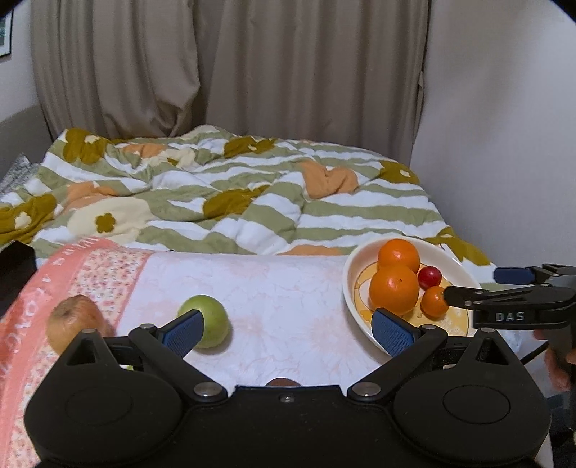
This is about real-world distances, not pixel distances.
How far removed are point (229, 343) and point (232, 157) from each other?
0.930m

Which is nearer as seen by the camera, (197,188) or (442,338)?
(442,338)

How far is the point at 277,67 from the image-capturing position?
42.21 inches

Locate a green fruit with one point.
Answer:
(209, 320)

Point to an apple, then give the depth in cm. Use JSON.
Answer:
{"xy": [74, 322], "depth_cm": 18.7}

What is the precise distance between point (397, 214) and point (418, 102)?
730mm

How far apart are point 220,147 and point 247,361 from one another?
993 millimetres

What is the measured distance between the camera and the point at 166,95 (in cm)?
100.8

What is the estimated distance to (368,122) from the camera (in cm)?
128.9

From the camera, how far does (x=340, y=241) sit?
63.9cm

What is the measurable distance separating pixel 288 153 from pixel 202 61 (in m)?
0.650

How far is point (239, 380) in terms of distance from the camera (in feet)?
0.751

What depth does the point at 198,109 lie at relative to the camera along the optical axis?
1177mm

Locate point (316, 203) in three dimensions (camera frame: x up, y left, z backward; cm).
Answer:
(14.4, -8.9, -81.7)

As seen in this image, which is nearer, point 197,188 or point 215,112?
point 197,188

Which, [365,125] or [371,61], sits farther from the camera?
[365,125]

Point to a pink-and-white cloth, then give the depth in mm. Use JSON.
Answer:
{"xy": [281, 288], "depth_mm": 318}

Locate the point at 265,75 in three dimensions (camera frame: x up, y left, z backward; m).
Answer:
(0.852, 0.109, -1.107)

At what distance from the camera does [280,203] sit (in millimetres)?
716

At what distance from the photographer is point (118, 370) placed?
2.39 inches
